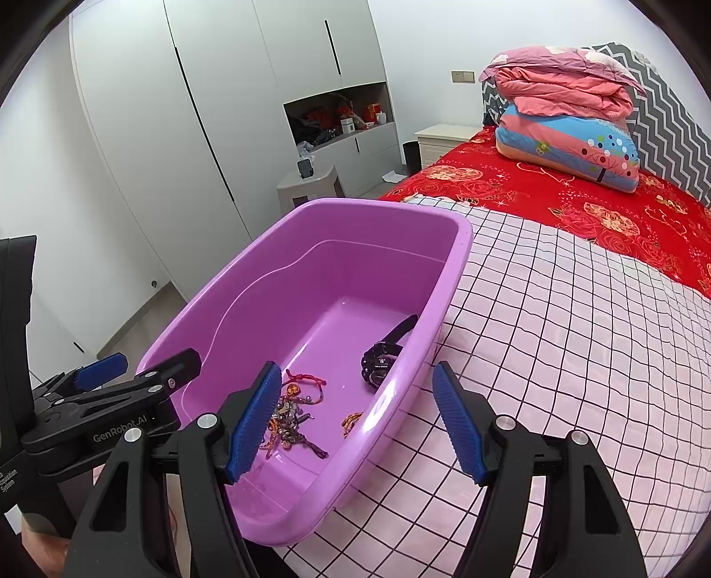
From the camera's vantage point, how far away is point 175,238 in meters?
1.166

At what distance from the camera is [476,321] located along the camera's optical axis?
0.398 metres

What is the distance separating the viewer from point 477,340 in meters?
0.374

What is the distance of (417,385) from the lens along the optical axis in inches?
12.06

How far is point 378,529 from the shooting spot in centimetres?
22.7

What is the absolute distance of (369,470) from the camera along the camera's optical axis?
0.259 metres

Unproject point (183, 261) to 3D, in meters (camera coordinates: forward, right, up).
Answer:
(1.251, -0.940, 0.224)

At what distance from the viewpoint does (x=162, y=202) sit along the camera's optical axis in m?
1.033

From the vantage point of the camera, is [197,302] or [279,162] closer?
[197,302]

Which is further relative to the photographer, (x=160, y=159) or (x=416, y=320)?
(x=160, y=159)

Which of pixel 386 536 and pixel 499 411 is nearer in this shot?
pixel 386 536

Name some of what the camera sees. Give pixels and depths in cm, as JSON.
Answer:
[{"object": "watch", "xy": [382, 360], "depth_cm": 36.9}, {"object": "grid-patterned cloth", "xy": [556, 338], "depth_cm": 34.1}]

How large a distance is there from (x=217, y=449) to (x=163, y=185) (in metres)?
1.438

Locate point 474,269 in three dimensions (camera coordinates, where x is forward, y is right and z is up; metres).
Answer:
(0.479, 0.221, 0.063)

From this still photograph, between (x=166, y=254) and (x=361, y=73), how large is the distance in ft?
5.942

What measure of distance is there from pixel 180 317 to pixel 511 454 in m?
0.319

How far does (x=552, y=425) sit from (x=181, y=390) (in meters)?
0.467

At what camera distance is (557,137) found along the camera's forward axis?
0.648 m
